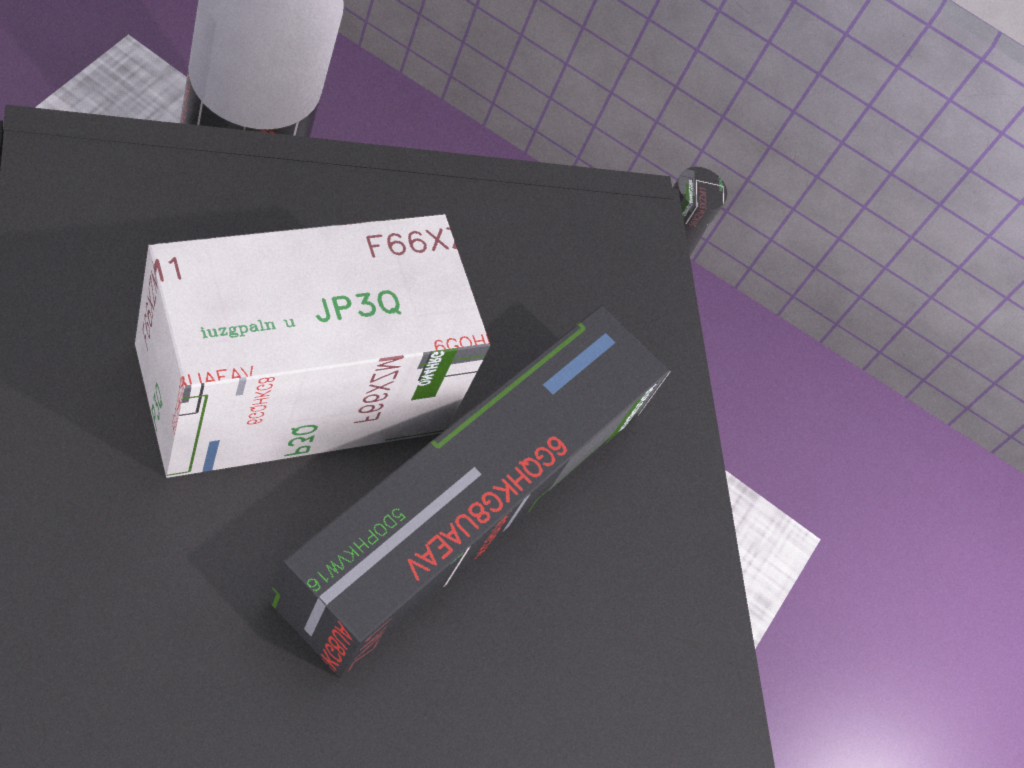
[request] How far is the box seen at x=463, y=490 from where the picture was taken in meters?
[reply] 0.608
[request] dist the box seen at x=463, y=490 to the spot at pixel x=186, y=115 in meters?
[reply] 0.509
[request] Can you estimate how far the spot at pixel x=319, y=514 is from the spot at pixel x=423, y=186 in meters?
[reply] 0.181
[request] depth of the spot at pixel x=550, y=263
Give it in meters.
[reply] 0.728
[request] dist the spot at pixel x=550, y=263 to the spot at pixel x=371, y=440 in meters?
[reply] 0.137
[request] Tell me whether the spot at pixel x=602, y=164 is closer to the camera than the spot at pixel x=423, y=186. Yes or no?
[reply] No
